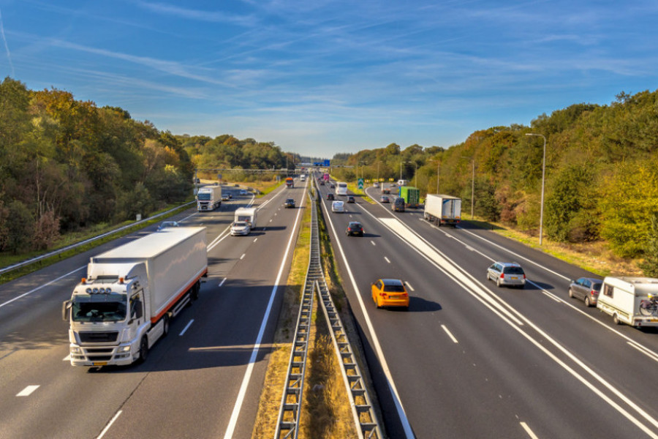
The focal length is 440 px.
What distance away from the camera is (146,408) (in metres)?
12.2

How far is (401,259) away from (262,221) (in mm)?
28525

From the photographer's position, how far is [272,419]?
1157cm

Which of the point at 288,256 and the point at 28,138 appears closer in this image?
the point at 288,256

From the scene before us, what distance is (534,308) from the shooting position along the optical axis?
2394 centimetres

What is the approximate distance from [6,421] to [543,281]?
1174 inches

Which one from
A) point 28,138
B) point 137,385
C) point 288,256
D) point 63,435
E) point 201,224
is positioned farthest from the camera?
point 201,224

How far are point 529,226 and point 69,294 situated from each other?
1883 inches

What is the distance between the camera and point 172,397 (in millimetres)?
12812

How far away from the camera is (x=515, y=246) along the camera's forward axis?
148 feet

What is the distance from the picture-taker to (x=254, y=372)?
1462cm

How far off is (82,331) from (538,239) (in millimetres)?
46872

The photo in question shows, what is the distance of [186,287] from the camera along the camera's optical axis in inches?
813

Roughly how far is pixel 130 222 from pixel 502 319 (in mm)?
45681

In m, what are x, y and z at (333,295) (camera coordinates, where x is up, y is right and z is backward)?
(-4.24, 0.22, -24.58)

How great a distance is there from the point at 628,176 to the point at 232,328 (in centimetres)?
3543

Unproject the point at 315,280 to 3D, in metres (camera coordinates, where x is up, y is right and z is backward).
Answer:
(-3.41, -0.76, -24.73)

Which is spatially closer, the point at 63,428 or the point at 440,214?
the point at 63,428

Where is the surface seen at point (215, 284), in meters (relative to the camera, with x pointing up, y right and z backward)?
(-3.97, -6.90, -26.88)

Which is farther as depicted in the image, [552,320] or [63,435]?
[552,320]

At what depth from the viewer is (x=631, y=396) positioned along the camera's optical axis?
45.4 feet

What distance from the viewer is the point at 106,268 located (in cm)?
1508

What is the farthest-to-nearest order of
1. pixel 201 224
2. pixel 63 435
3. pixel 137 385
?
pixel 201 224 > pixel 137 385 > pixel 63 435
